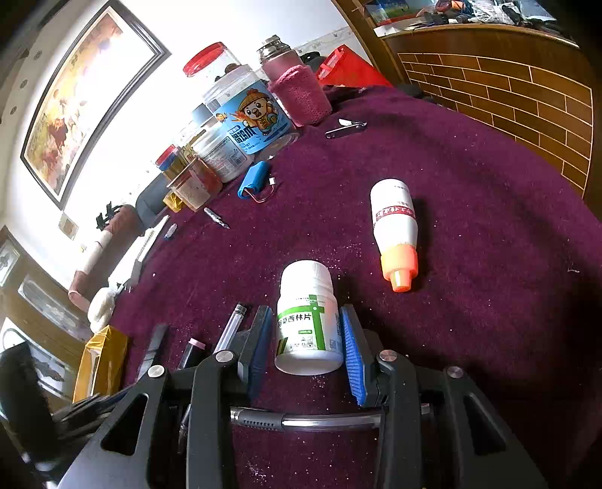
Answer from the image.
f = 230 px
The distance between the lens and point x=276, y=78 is 29.1 centimetres.
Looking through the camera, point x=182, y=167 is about 35.4 centimetres away.
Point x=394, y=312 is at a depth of 11.1 centimetres.
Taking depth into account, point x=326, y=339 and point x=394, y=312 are 4.1 centimetres apart.
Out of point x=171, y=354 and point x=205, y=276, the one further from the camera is point x=205, y=276.
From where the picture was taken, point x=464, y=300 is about 9.1 centimetres away.
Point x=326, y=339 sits 9.5 centimetres from the camera.
